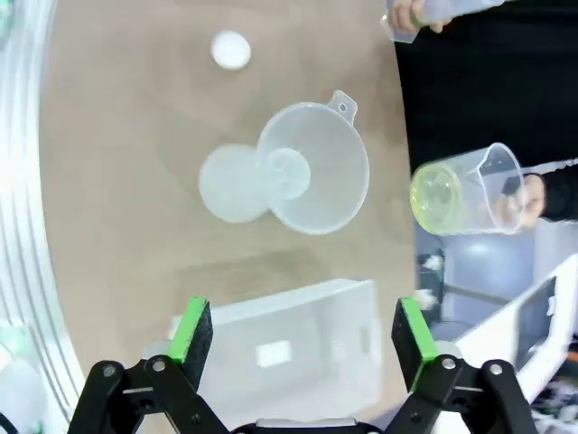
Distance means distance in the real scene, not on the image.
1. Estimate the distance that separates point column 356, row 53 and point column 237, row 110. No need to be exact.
It comes to 0.25 metres.
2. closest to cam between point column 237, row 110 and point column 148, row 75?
Pretty sure it's point column 148, row 75.
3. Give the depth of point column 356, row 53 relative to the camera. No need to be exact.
Around 0.52 metres.
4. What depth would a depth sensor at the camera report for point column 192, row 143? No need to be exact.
Depth: 0.41 metres.
